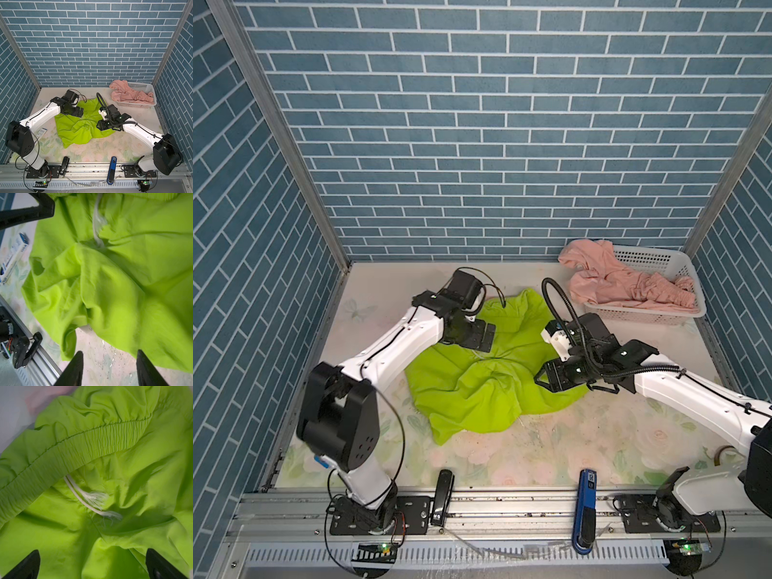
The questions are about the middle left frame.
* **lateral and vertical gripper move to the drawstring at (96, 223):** left by 0.020 metres, then up by 0.106 metres
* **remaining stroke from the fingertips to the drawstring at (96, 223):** 0.196 metres
